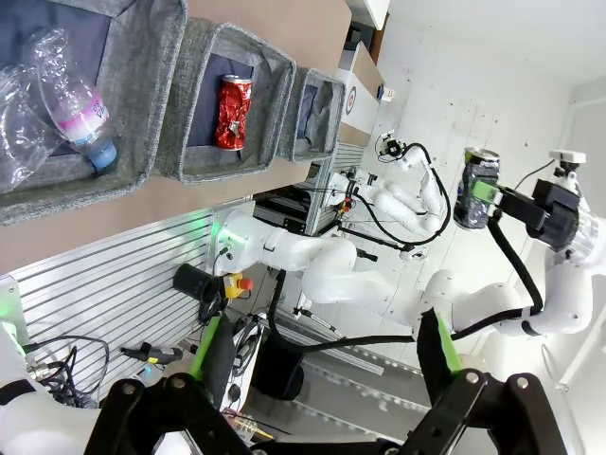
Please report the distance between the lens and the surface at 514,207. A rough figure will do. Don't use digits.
forty-one centimetres
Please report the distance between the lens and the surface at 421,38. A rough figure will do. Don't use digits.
three hundred six centimetres
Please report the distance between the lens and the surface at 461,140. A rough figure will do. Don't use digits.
three hundred twenty centimetres
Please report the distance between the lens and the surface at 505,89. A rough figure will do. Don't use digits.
two hundred eighty-nine centimetres
